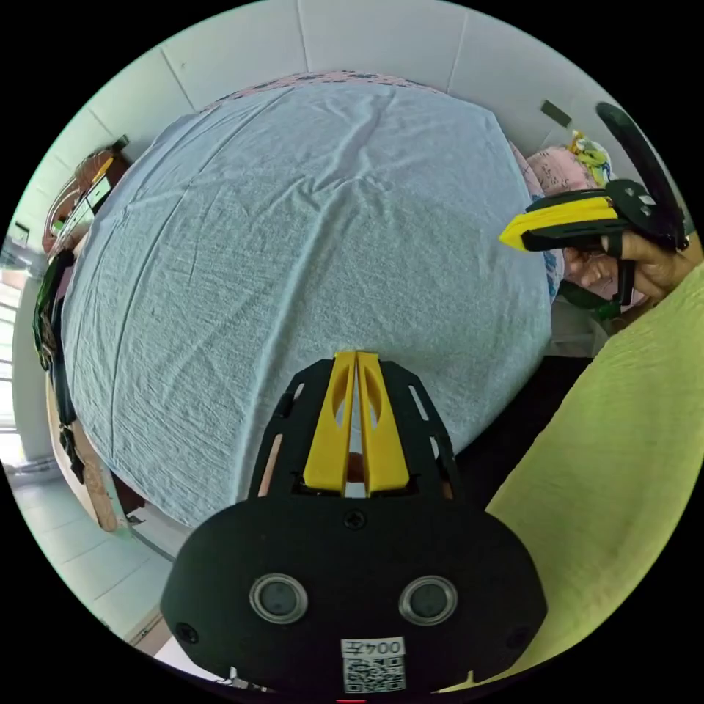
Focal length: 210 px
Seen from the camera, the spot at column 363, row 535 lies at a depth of 1.7 in.
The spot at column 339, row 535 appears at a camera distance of 1.7 in.
